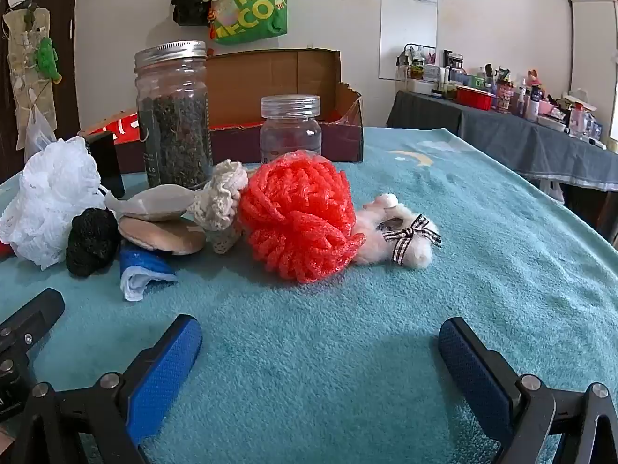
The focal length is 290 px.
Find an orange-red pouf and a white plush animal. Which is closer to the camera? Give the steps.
Orange-red pouf: pixel (296, 203), depth: about 12.3 cm
White plush animal: pixel (387, 208), depth: about 17.8 cm
Depths: 12.3 < 17.8
Closer to the camera: orange-red pouf
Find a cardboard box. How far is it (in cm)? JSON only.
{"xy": [239, 79], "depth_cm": 46.6}
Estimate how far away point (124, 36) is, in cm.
101.0
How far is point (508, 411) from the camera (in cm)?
5.3
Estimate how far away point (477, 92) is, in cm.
89.2
